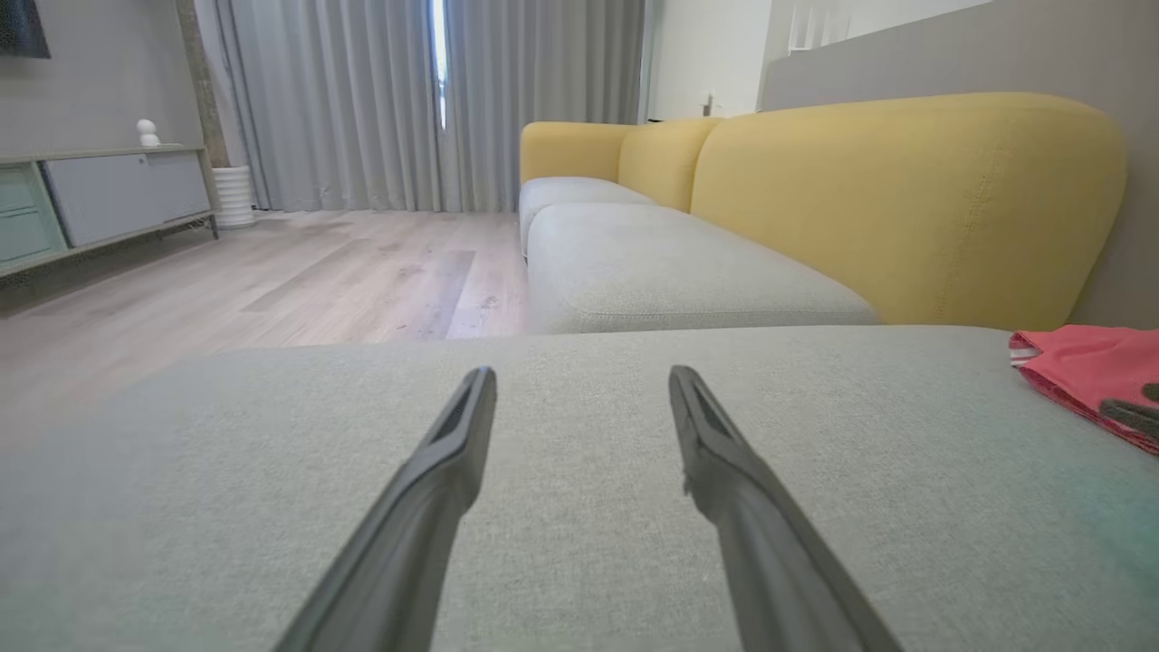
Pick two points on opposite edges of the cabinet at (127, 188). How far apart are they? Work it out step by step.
Actual size ≈ 31.8 cm
Endpoints: (119, 154), (137, 232)
Size in the image = √((137 − 119)² + (232 − 154)²) = 80 px
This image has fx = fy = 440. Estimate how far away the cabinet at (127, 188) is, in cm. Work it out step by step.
Depth = focal length × actual size / size in the image = 440 × 31.8 / 80 = 174.9 cm
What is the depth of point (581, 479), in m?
0.251
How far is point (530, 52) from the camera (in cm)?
313.4
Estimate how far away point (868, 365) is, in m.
0.402
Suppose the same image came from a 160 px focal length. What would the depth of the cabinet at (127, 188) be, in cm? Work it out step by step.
Depth = focal length × actual size / size in the image = 160 × 31.8 / 80 = 63.6 cm
